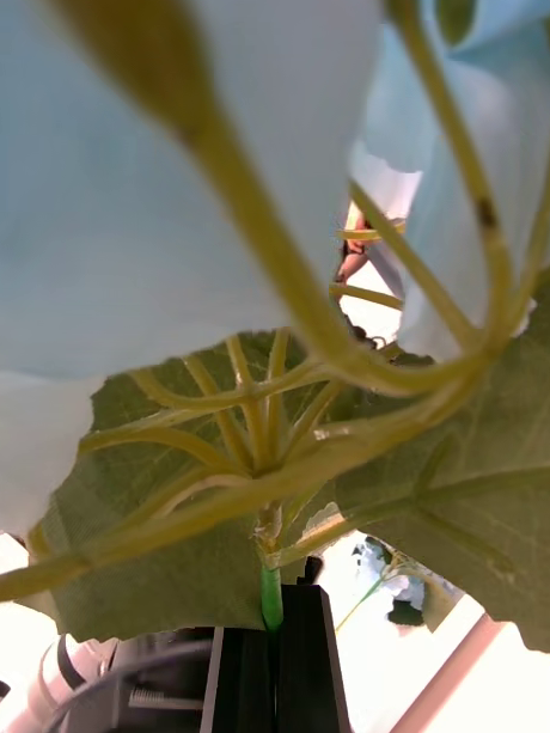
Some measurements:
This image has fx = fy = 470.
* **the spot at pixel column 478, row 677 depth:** 47 cm
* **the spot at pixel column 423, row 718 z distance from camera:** 49 cm
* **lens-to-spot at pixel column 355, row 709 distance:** 56 cm
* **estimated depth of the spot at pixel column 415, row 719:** 50 cm
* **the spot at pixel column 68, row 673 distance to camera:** 32 cm
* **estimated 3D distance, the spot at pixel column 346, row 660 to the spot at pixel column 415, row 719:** 16 cm
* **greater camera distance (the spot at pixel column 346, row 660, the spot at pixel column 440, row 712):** the spot at pixel column 346, row 660
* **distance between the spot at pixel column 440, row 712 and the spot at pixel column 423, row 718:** 2 cm
